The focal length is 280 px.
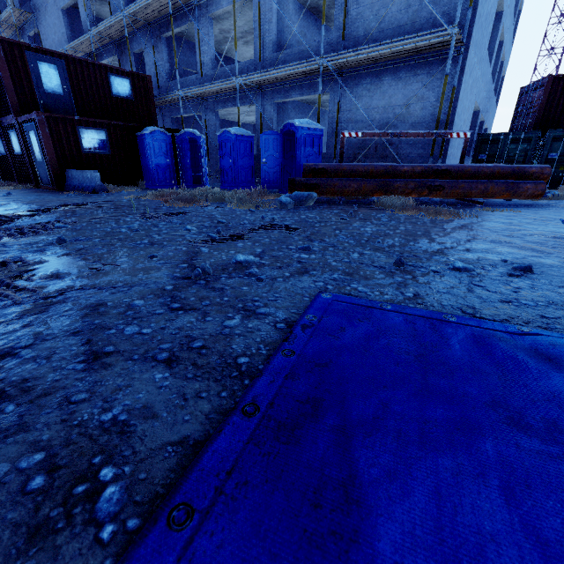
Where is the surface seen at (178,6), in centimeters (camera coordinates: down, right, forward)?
(-1383, -520, 1416)

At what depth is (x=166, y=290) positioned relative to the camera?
2213mm

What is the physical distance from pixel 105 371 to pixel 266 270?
1596 millimetres

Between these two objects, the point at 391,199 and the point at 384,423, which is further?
the point at 391,199

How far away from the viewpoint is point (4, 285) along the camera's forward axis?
2.41 m

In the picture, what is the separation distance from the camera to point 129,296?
6.89 ft

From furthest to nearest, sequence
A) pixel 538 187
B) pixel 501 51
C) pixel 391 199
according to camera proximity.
1. pixel 501 51
2. pixel 538 187
3. pixel 391 199

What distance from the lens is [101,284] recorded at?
237cm

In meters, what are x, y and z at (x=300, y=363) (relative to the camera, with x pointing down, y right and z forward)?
(0.39, 0.09, 1.37)

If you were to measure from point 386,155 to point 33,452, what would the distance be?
1232cm

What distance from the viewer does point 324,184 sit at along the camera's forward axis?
25.6 feet

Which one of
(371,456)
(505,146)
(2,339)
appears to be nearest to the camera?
(371,456)

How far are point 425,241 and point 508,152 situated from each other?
14.9 m

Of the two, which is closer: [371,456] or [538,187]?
[371,456]

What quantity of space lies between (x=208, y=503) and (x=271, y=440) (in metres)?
0.26

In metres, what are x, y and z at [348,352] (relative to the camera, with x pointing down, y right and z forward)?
(0.36, 0.34, 1.45)

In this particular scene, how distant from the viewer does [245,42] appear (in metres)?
17.9

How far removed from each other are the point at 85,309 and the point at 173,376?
3.43 feet

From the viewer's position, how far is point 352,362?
1.38 m

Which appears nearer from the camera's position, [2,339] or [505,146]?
[2,339]

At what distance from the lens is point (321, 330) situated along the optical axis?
165 centimetres

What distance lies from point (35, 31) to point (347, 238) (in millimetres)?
37130

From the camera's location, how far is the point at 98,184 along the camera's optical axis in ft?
32.1
